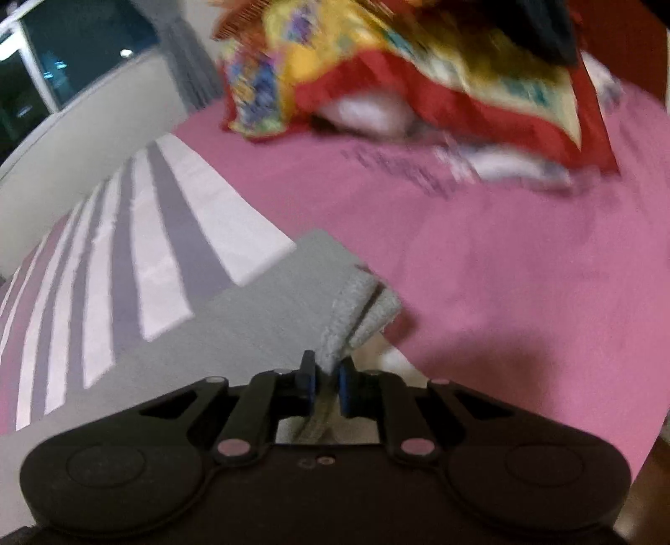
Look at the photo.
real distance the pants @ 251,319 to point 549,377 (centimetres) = 20
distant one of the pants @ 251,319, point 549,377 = pants @ 251,319
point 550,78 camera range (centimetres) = 21
